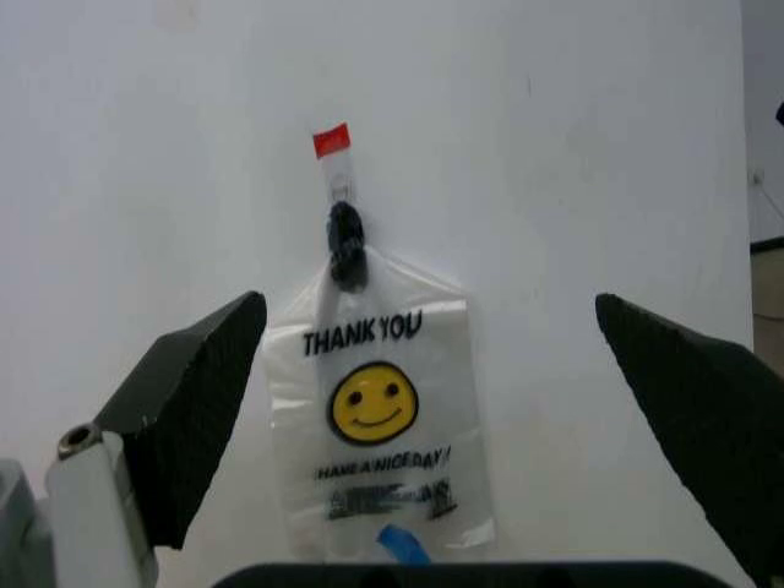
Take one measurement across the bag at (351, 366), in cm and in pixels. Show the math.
Real span ~ 29.1 cm
Endpoints: (267, 377), (469, 352)
Span in the image = sqrt((469 - 267)**2 + (377 - 352)**2) = 204 px
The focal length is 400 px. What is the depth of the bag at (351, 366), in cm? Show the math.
Depth = focal length * real span / span in the image = 400 * 29.1 / 204 = 57.1 cm
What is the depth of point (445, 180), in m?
0.537
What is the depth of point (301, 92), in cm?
54.4
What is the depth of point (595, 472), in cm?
56.1
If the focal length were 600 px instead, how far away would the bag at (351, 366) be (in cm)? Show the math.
Depth = focal length * real span / span in the image = 600 * 29.1 / 204 = 85.6 cm
